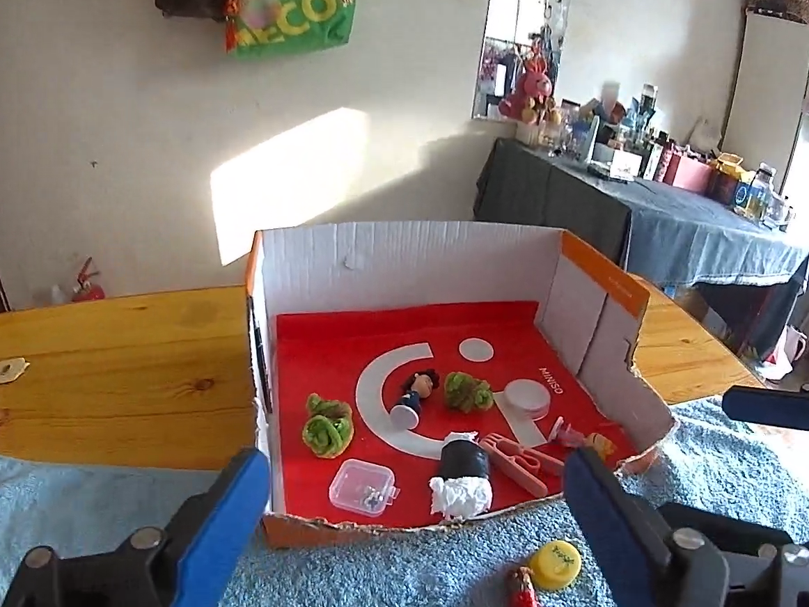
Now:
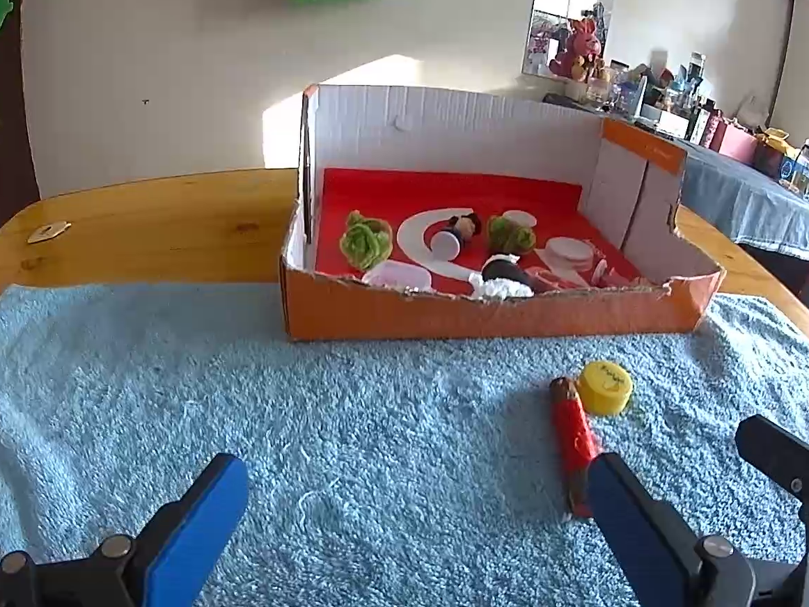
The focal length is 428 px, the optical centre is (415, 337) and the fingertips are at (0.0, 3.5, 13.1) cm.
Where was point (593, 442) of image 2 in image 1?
out of view
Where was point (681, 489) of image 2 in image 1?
out of view
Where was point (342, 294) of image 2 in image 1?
[316, 532]
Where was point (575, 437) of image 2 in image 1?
out of view
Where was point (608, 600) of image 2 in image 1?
out of view
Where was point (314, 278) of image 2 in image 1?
[287, 522]
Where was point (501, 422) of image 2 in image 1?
out of view
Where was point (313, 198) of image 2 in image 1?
[269, 364]
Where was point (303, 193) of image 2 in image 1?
[259, 372]
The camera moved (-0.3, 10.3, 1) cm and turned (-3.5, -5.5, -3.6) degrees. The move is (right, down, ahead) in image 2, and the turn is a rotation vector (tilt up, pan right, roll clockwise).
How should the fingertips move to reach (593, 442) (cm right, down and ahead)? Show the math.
Same point in image 1: out of view, so can't triangulate
Depth ≈ 17.4 cm
Right of the camera ≈ 7.9 cm
Down from the camera ≈ 4.7 cm
From the fingertips = (right, down, depth) − fingertips = (7.9, 4.7, 17.4) − (0.0, 3.5, 13.1) = (7.9, 1.2, 4.3) cm
Would closing now pinch that exact spot? no
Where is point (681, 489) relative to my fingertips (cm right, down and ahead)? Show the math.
Same point in image 1: out of view, so can't triangulate
Depth ≈ 16.6 cm
Right of the camera ≈ 12.7 cm
Down from the camera ≈ 7.2 cm
From the fingertips = (right, down, depth) − fingertips = (12.7, 7.2, 16.6) − (0.0, 3.5, 13.1) = (12.7, 3.7, 3.5) cm
Would closing now pinch that exact spot? no
